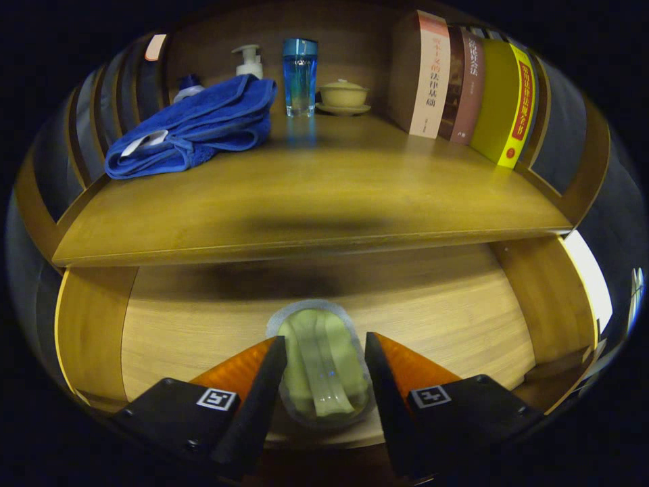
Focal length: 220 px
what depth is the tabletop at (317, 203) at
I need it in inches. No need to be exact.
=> 5 inches
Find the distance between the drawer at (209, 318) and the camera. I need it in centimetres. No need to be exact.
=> 19 centimetres
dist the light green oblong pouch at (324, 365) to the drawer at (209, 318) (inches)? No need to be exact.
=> 5 inches
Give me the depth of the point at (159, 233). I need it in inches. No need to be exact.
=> 4 inches
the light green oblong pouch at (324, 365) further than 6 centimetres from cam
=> Yep
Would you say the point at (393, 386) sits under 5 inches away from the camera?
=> Yep
